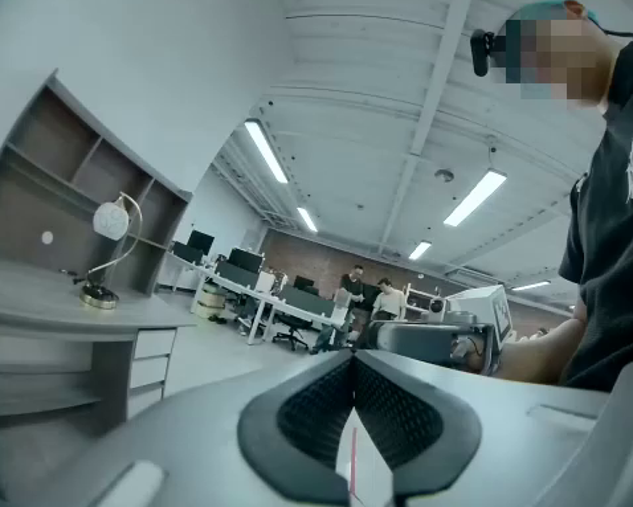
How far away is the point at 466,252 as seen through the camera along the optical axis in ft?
12.41

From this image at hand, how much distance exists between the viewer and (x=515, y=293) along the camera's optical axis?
369.2 cm

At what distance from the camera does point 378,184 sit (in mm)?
2947

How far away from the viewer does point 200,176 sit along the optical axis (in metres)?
1.19

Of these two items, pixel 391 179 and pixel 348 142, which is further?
pixel 391 179

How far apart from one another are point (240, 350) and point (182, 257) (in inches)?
82.82

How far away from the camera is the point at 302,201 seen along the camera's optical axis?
455.9 centimetres

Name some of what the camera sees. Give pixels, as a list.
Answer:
- lamp (110, 221)

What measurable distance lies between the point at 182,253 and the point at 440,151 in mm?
4394

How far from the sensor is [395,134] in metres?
1.93

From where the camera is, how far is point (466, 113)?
1.28m

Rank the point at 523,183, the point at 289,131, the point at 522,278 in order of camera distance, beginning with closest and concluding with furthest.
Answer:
the point at 523,183 → the point at 289,131 → the point at 522,278

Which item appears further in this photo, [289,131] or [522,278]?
[522,278]

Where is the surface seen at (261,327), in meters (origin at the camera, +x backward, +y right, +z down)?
(-3.749, -1.080, 1.411)

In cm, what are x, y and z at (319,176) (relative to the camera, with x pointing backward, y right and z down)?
(-339.1, 3.3, -134.0)

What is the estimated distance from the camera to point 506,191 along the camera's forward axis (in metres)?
1.81

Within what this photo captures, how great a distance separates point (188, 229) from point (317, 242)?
302.8 centimetres

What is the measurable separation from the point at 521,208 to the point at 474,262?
248.4 cm
